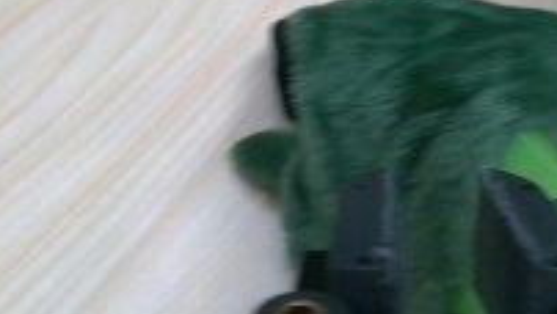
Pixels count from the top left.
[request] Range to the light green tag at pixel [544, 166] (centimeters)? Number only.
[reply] 12.9
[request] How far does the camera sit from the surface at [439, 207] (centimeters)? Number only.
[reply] 13.3
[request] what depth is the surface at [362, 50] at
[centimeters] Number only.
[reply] 19.2
